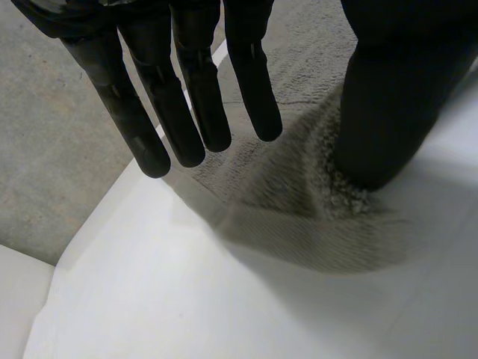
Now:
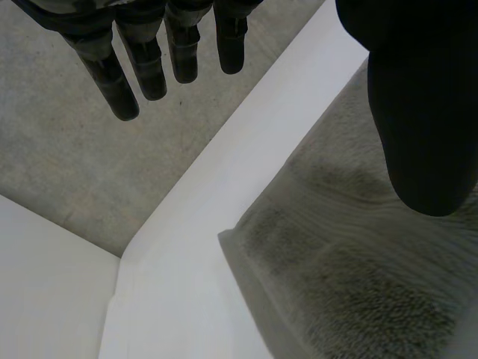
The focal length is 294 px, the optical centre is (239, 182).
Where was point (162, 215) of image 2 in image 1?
[104, 208]
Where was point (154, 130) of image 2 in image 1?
[92, 110]
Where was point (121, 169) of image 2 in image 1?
[51, 157]
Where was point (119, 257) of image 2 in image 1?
[53, 265]
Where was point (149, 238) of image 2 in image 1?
[89, 236]
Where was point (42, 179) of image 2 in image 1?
out of view
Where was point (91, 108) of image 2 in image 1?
[5, 81]
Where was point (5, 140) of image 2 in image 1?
out of view
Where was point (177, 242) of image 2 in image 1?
[120, 233]
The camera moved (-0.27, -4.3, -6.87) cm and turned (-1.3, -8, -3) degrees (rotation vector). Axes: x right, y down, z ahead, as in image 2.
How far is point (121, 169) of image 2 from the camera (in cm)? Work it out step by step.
Same point in image 1: (51, 157)
Lens distortion: small
Corrected for the turn = (51, 157) rotated by (1.3, 8, 3) degrees = (106, 144)
Disparity in y = 144 - 169 = -25 px
Pixels from centre = 144 - 182 = -38 px
Depth = (focal length * move down - pixels from centre * move ahead) / disparity = (294 * (-4.3) - (-38) * (-6.87)) / (-25) = (-1264.2 - 261.06) / (-25) = -1525.26 / (-25) = 61.0 cm
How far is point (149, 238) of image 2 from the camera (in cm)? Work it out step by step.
Same point in image 1: (89, 236)
Lens distortion: small
Corrected for the turn = (89, 236) rotated by (1.3, 8, 3) degrees = (136, 220)
Disparity in y = 220 - 238 = -18 px
Pixels from centre = 220 - 182 = 38 px
Depth = (focal length * move down - pixels from centre * move ahead) / disparity = (294 * (-4.3) - 38 * (-6.87)) / (-18) = (-1264.2 - (-261.06)) / (-18) = -1003.14 / (-18) = 55.7 cm
